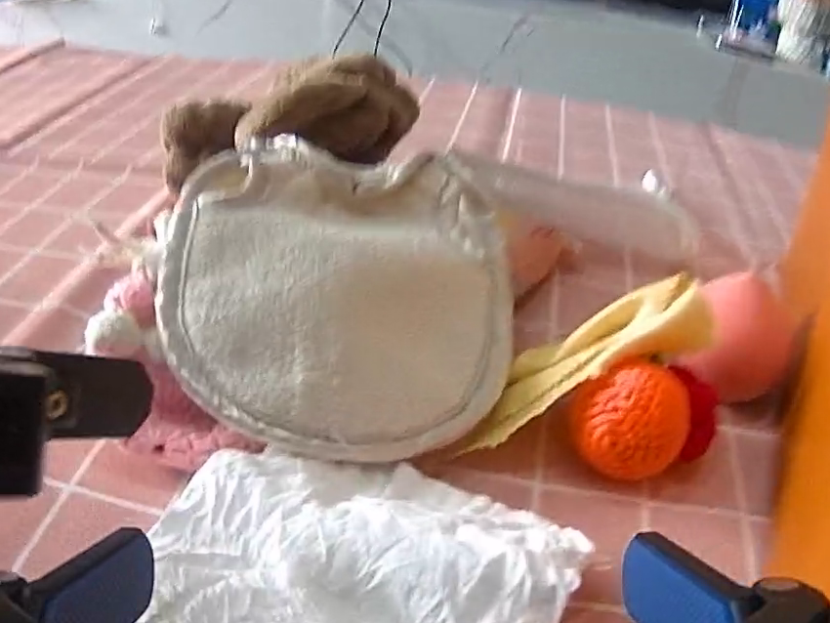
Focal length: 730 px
> A vertical partition drawn in the image halfway between the brown plush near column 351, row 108 and the orange knitted ball splits the picture in two. Which part holds the orange knitted ball: right or left?
right
> Which is nearer the left edge of the frame, the orange knitted ball or the brown plush?
the brown plush
> Switching sharp focus from the brown plush to the orange knitted ball, should the focus distance move farther or nearer?
nearer
> Cutting a taut straight cable from the camera to each object, which object, the orange knitted ball or the brown plush, gets the longer cable?
the brown plush
